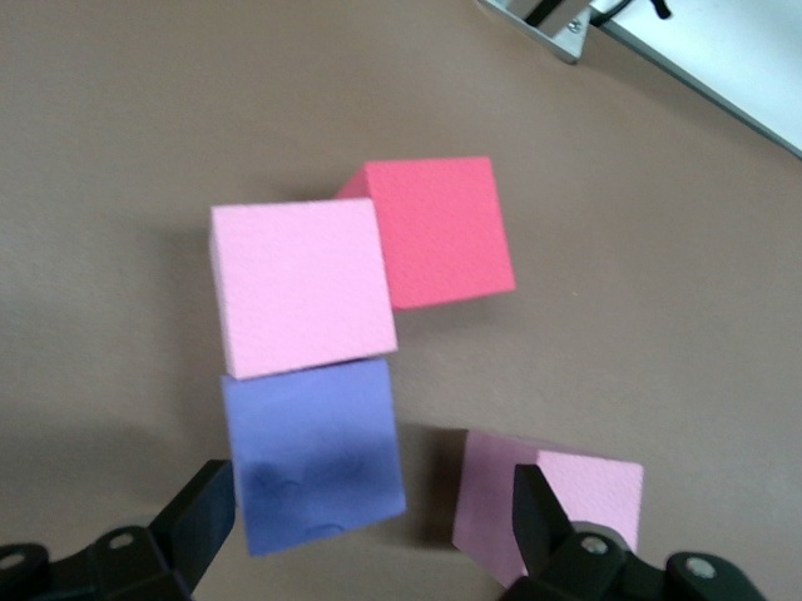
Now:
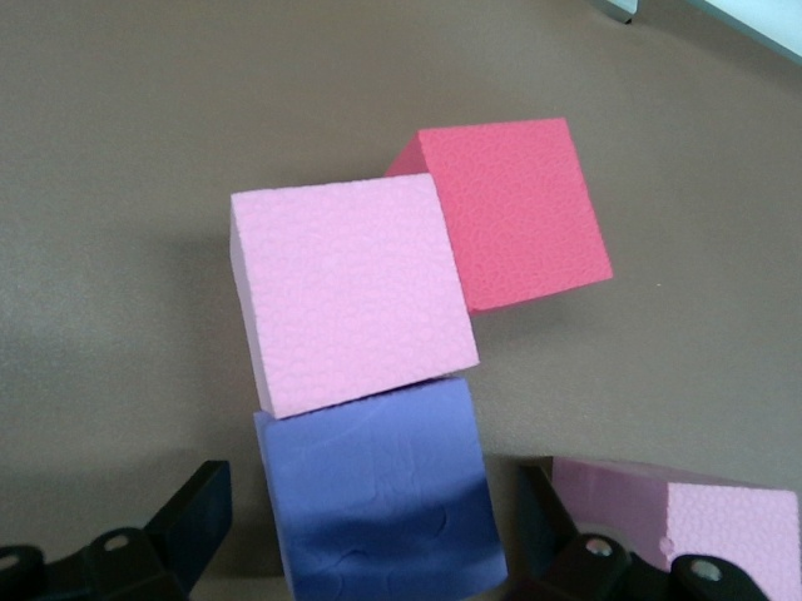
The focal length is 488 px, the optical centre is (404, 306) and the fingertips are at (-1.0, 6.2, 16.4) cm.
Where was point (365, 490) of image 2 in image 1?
[301, 438]
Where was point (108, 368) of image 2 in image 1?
[103, 332]
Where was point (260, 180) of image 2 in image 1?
[239, 185]
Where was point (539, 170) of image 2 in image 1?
[462, 199]
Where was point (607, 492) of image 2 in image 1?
[501, 458]
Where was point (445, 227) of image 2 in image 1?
[379, 242]
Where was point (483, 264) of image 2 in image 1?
[407, 273]
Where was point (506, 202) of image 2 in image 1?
[433, 224]
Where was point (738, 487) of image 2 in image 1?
[596, 458]
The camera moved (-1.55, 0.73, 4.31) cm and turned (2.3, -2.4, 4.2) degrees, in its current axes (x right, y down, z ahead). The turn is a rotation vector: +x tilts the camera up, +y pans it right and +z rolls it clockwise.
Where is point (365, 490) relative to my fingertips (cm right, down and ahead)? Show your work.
Match in image 1: (301, 438)
Lens distortion: small
With the camera's turn undone = (301, 438) rotated by (-2.3, 2.4, -4.2) degrees = (332, 465)
Shift in x = 332 - 365 = -33 px
Pixels from centre = 332 - 404 = -72 px
Depth = (focal length × move right - pixels from centre × move ahead) / shift = (488 × (-1.55) - (-72) × 4.31) / (-33) = (-756.4 - (-310.32)) / (-33) = -446.08 / (-33) = 13.5 cm
Right of the camera = (x - centre x) × depth / focal length = (365 - 404) × 13.5 / 488 = -1.1 cm
Down from the camera = (y - centre y) × depth / focal length = (490 - 306) × 13.5 / 488 = 5.1 cm
Offset = (right, down, depth) - fingertips = (-1.1, 5.1, 13.5) - (-1.0, 6.2, 16.4) = (-0.1, -1.1, -2.9) cm
Is that point where the fingertips would close? maybe
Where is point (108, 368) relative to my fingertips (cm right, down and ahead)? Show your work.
Match in image 1: (103, 332)
Lens distortion: small
With the camera's turn undone = (103, 332) rotated by (-2.3, 2.4, -4.2) degrees = (133, 372)
Shift in x = 133 - 108 = 25 px
Pixels from centre = 133 - 404 = -271 px
Depth = (focal length × move right - pixels from centre × move ahead) / shift = (488 × (-1.55) - (-271) × 4.31) / 25 = (-756.4 - (-1168.01)) / 25 = 411.61 / 25 = 16.5 cm
Right of the camera ≈ -10.1 cm
Down from the camera ≈ 2.2 cm
Offset = (right, down, depth) - fingertips = (-10.1, 2.2, 16.5) - (-1.0, 6.2, 16.4) = (-9.1, -4.0, 0.1) cm
Is that point where the fingertips would close? no
